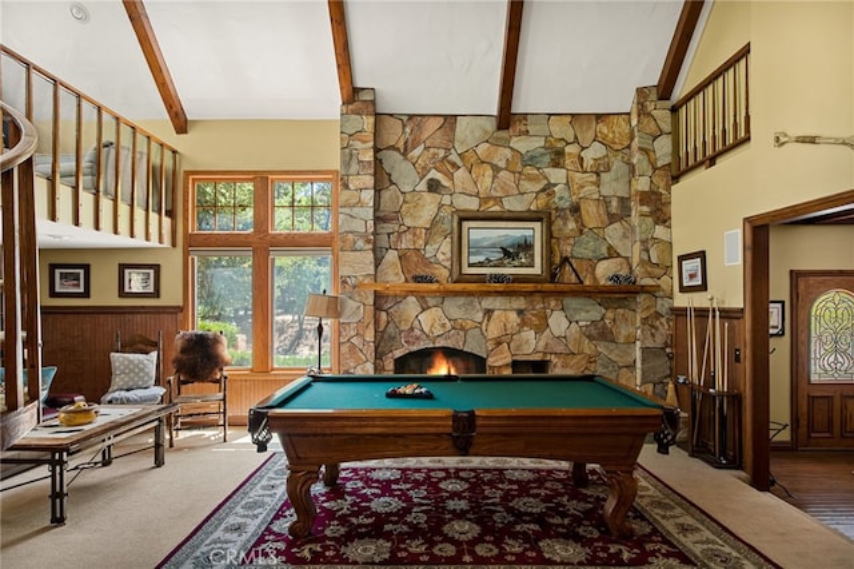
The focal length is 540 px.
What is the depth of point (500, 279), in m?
5.762
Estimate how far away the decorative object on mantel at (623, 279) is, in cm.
579.3
